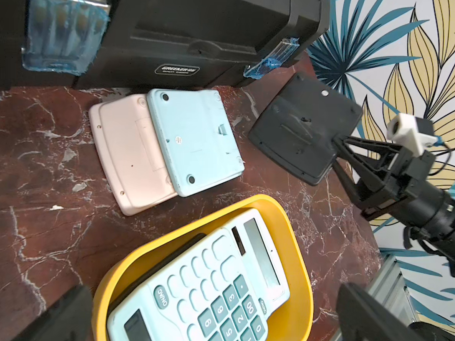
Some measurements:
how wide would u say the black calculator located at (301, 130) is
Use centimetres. 10.6 cm
